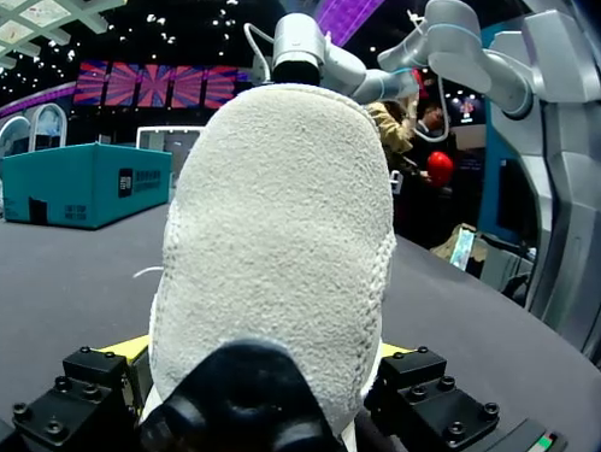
Q1. I want to know how far the spot at pixel [371, 97] is from the spot at pixel [222, 41]. In inches, please.
A1. 223.7

Q2. How far off is the spot at pixel [335, 332] from the spot at pixel [225, 51]? In inches, please.
A2. 246.1

Q3. Could you check which is nearer to the camera, the spot at pixel [335, 332] or the spot at pixel [222, 41]?
A3. spot at pixel [335, 332]

Q4. Give me the range from the camera to the spot at pixel [84, 98]. In inches, please.
A4. 135.0

Q5. Can you tell if the spot at pixel [369, 434] is closer to the camera than the spot at pixel [225, 51]? True or false?
A5. True

